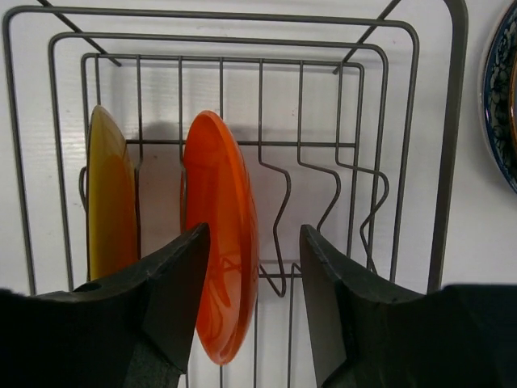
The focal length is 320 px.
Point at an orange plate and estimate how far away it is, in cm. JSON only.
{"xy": [211, 149], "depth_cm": 18.4}
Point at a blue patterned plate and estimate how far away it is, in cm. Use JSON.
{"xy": [502, 54], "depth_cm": 22.8}
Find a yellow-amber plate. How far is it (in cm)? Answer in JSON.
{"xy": [110, 170], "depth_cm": 14.6}
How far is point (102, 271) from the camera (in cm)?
13.3
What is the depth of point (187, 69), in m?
0.252
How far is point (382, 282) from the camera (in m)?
0.081
